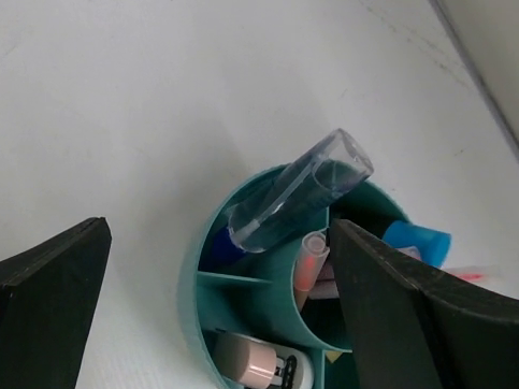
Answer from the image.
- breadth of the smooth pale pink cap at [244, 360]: 0.8 inches
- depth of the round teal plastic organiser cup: 10.6 inches
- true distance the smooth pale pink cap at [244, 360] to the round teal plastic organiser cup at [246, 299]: 2.2 inches
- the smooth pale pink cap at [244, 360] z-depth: 8.5 inches
